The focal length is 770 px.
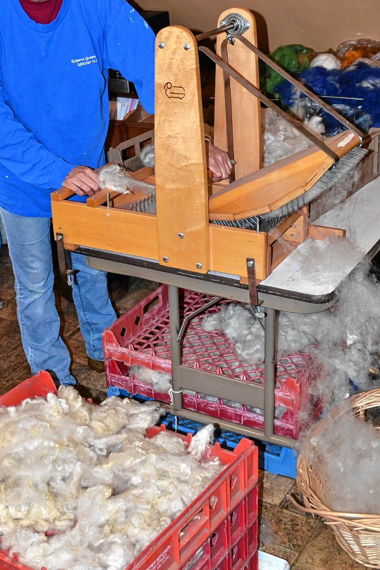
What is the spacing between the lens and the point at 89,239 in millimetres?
2042

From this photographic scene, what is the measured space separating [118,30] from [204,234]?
2.63 feet

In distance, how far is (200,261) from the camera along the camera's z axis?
6.18ft

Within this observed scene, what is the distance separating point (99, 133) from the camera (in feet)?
7.91

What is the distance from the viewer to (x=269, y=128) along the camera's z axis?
2.50 m

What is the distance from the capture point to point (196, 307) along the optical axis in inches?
106

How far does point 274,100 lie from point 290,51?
331 mm

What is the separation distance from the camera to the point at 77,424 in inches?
74.6

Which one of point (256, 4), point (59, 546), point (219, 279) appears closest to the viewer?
point (59, 546)

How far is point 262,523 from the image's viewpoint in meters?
2.20

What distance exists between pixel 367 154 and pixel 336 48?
119cm

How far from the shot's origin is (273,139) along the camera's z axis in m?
2.44

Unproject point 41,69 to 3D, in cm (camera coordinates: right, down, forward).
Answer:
(-43, -62, 218)

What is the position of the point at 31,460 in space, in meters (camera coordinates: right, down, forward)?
(-0.36, 0.39, 1.77)

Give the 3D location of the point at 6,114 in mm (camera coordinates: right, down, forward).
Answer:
(-513, -474, 2121)

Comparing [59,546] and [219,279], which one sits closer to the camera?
[59,546]

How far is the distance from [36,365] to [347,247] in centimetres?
120

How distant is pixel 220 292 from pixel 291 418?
0.49 metres

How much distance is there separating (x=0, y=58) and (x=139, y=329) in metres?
1.00

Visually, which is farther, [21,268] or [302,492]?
[21,268]

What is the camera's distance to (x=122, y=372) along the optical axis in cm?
256

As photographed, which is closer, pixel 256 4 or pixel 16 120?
pixel 16 120

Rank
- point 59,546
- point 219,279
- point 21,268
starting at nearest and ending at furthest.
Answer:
1. point 59,546
2. point 219,279
3. point 21,268
